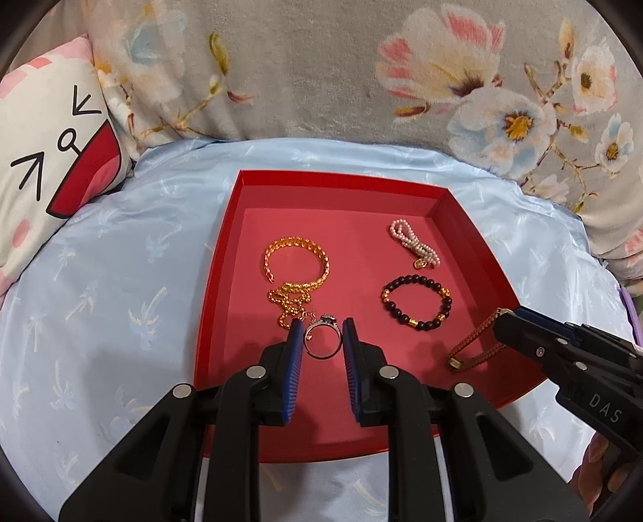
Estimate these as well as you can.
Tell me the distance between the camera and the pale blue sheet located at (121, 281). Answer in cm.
That's 17.8 centimetres.
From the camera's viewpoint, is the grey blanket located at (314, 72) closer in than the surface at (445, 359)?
No
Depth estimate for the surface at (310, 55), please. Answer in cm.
24.5 centimetres, roughly.
